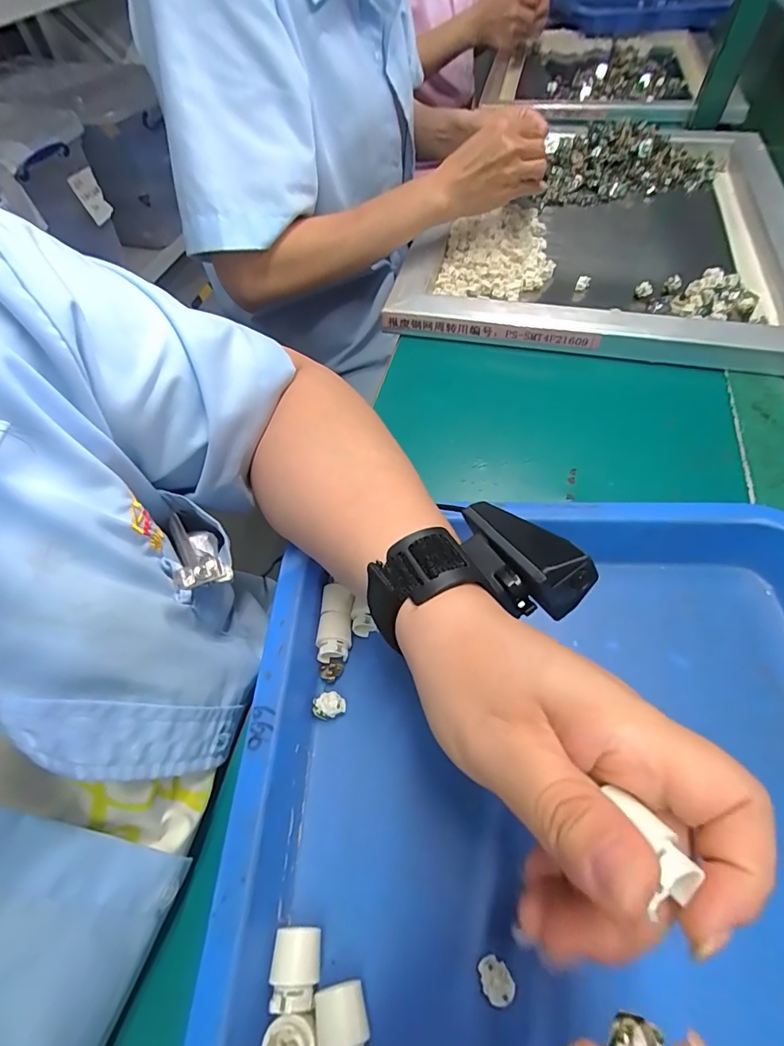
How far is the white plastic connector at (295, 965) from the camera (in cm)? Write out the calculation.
Endpoints: (296, 926), (293, 1013)
Physical size ≈ 3.9 cm
Size in the image = √((296 − 293)² + (1013 − 926)²) = 87 px
Focal length ≈ 470 px
Distance = focal length × physical size ÷ size in the image = 470 × 3.9 ÷ 87 = 21.1 cm
